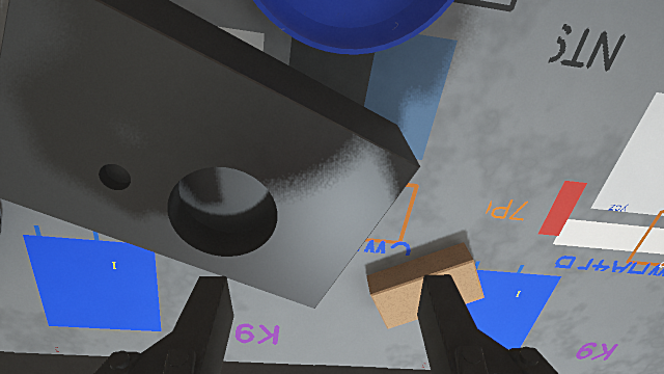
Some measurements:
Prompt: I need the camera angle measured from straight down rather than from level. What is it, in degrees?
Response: 31°

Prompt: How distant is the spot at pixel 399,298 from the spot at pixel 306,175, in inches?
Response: 4.0 in

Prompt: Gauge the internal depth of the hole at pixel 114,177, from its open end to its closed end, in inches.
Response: 0.2 in

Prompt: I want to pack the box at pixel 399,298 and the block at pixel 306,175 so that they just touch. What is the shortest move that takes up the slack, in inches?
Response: 1.4 in

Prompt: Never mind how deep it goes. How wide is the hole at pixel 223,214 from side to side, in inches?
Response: 1.5 in

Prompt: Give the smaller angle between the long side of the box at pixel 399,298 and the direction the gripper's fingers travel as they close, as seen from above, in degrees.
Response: 22°

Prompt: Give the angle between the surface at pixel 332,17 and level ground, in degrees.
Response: 0°

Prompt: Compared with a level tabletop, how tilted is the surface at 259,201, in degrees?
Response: 0°

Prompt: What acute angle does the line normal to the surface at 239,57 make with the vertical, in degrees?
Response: 90°

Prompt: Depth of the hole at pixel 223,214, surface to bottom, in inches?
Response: 0.6 in

